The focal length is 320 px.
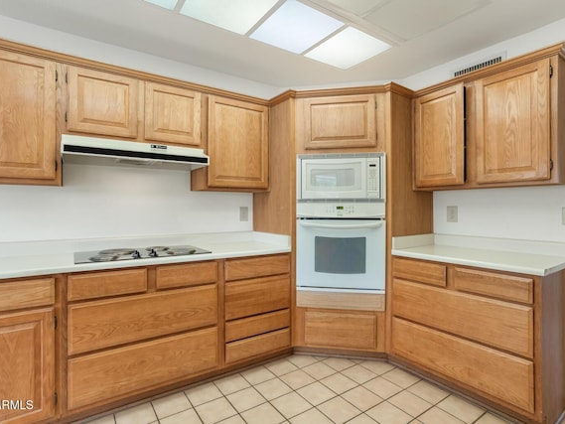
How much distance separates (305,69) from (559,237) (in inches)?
89.0

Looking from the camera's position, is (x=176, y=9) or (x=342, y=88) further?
(x=342, y=88)

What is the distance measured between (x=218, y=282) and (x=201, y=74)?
70.3 inches

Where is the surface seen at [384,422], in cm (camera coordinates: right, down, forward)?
(58, 119, 178)

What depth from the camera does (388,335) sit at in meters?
2.43

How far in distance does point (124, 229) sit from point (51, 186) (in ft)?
1.82

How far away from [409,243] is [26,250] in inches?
108

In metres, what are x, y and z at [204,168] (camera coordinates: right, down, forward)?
(-0.63, -0.35, 2.51)

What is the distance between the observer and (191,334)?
6.86 feet

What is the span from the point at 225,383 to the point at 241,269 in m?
0.78

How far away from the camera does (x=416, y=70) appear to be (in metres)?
2.82

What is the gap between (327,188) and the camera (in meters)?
2.51

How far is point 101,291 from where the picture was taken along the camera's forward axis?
5.90ft

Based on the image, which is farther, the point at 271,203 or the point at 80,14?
the point at 271,203

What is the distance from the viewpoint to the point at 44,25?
2.09m

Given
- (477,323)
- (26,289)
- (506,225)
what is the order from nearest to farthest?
(26,289) < (477,323) < (506,225)

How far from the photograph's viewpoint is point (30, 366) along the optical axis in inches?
63.8

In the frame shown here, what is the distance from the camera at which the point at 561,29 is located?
2058 mm

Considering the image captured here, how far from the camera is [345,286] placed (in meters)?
2.50

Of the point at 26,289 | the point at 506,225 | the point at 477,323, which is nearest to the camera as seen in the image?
the point at 26,289

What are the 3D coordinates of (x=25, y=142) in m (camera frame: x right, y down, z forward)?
(-1.51, -0.41, 1.84)

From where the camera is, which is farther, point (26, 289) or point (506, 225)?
point (506, 225)

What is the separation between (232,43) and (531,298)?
2495mm
